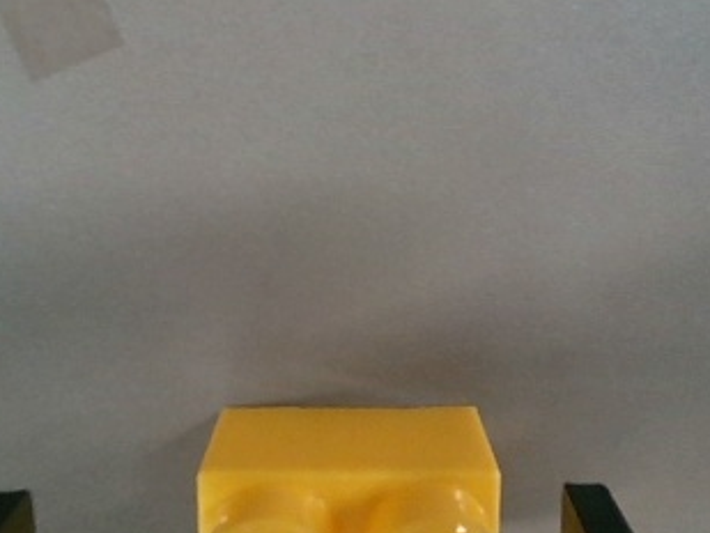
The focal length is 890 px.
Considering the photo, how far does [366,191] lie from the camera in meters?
0.211

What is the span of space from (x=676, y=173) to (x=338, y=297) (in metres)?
0.087

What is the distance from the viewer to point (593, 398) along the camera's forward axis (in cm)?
22.3

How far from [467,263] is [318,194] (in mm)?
40

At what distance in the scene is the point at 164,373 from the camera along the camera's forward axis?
0.717 ft

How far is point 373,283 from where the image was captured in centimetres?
21.6

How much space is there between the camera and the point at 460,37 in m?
0.205

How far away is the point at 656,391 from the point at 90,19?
163 millimetres

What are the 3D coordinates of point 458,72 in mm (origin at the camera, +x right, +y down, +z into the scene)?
(24, -46, 206)

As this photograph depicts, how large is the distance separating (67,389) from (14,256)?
35mm

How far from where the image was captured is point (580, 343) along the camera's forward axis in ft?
0.722

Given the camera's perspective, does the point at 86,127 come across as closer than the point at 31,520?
No

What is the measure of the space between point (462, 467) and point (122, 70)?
11.7cm

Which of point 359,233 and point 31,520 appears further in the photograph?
point 359,233

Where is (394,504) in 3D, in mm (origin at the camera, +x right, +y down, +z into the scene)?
(8, 48, 186)

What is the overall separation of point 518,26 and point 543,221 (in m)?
0.047

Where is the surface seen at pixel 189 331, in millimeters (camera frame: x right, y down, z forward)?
(-40, 15, 217)

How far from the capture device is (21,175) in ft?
0.682

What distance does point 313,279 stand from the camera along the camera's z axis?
21.5 cm

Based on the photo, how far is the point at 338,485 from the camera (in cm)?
19.0

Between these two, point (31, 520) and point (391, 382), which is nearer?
point (31, 520)
